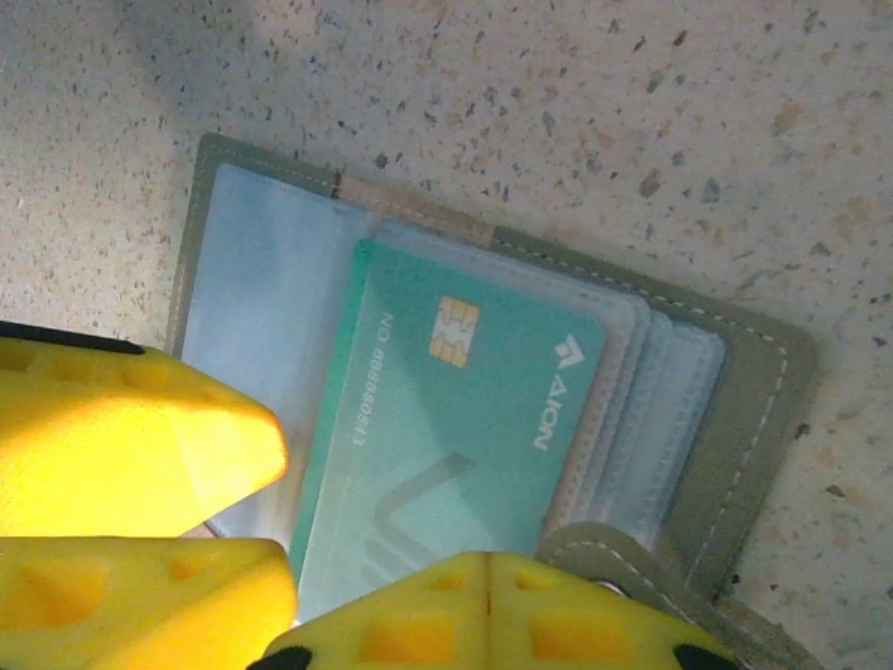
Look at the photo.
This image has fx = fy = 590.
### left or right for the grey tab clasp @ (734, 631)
right

